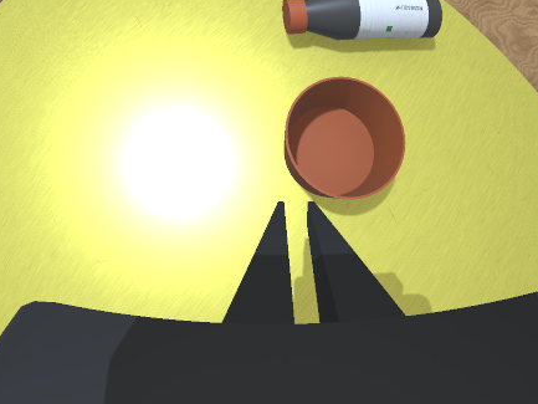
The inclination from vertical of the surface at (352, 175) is 90 deg.
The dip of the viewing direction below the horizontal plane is 85 deg.
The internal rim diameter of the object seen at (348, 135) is 77 millimeters.
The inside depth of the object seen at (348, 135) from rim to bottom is 43 millimeters.
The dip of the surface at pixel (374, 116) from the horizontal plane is 85 deg.
